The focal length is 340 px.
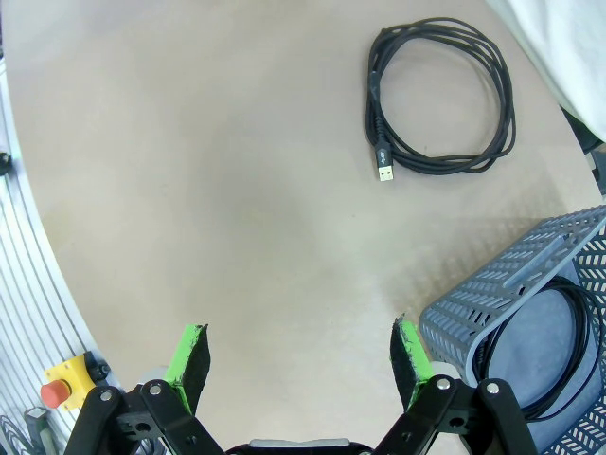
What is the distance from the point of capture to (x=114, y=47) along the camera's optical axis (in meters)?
0.313

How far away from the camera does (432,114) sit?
0.313 meters

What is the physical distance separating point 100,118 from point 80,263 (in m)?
0.158

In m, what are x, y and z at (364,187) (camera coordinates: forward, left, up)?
(0.311, -0.056, 0.045)

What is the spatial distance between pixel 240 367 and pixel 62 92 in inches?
14.69

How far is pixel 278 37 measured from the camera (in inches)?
12.36

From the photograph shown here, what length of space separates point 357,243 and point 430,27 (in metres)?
0.234

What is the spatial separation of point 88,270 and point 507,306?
0.373 meters

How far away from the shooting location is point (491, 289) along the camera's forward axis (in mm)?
240

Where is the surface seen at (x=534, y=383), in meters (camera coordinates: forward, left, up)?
(0.302, -0.265, -0.169)

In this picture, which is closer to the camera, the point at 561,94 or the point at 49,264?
the point at 561,94

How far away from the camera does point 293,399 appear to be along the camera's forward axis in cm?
30.5

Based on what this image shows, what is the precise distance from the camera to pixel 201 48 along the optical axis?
313 mm

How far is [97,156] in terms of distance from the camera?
31.0cm

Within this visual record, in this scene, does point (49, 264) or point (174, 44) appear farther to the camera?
point (49, 264)

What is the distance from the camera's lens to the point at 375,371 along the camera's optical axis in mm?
306

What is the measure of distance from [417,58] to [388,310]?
0.260 meters

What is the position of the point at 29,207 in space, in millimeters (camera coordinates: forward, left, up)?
(450, 465, 49)

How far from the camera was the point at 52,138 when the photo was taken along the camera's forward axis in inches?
12.22

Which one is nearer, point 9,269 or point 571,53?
point 571,53

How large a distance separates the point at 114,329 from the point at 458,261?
353mm

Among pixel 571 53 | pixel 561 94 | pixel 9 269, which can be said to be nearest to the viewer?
pixel 571 53

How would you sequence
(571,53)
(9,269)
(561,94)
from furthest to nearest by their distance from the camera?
(9,269)
(561,94)
(571,53)
